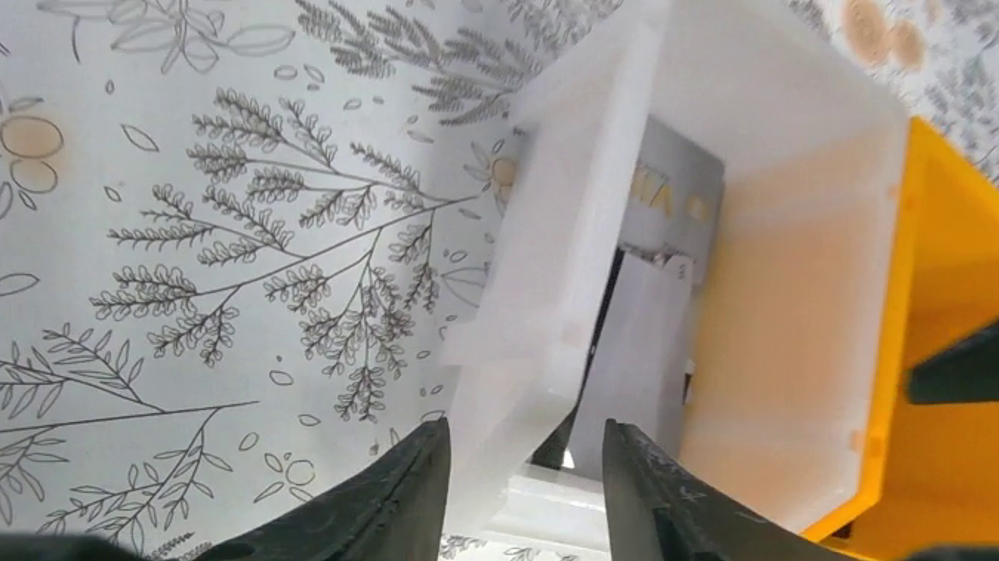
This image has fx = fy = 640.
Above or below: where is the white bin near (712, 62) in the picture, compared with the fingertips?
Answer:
Above
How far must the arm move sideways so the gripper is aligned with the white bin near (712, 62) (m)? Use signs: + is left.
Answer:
-0.061
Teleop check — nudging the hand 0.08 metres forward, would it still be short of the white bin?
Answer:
Yes
